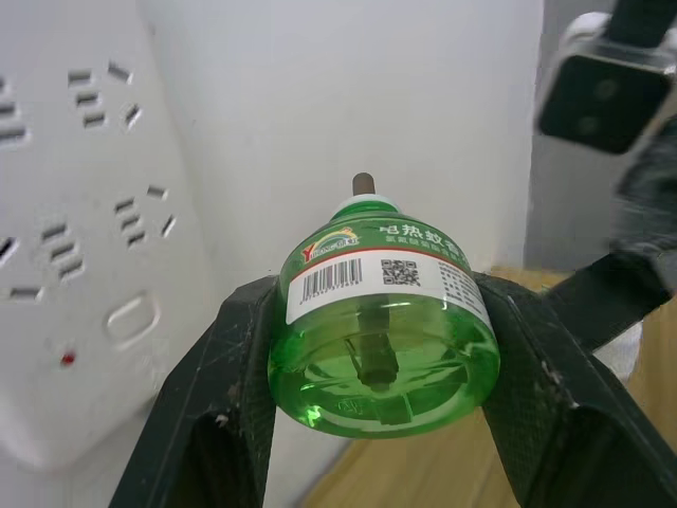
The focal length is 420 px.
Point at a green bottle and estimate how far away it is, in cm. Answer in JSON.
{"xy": [384, 349], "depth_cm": 6.9}
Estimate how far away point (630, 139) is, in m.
0.155
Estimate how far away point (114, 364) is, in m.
0.138
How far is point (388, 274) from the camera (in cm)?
6.9
